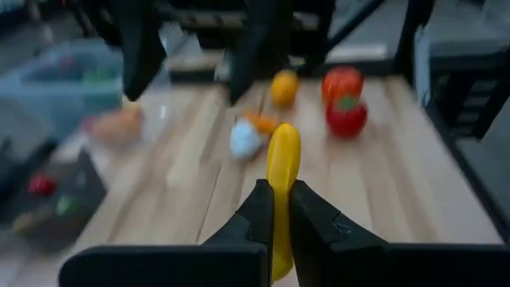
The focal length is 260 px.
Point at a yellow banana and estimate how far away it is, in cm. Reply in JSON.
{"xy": [284, 155], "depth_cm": 10.0}
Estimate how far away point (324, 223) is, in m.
0.07
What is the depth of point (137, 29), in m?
0.17
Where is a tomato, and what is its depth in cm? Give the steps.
Position in the image: (346, 108)
Edge pixels: (346, 96), (346, 137)
Size in pixels = 137 - 96 = 41 px
Physical size ~ 6.8 cm
Distance = focal length * physical size / size in pixels = 260 * 6.8 / 41 = 43.1 cm
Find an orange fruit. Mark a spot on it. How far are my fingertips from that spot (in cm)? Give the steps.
Where the fingertips would meet: at (281, 191), depth ~ 11.0 cm
Orange fruit: at (285, 80), depth ~ 52.4 cm
Ahead = object depth - fingertip depth = 52.4 - 11.0 = 41.4 cm
Right of the fingertips ~ 4.8 cm
Down from the fingertips ~ -15.1 cm
Distance = sqrt(ahead**2 + right**2 + down**2) = sqrt(41.4**2 + 4.8**2 + (-15.1)**2) = 44.3 cm
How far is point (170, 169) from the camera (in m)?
0.44
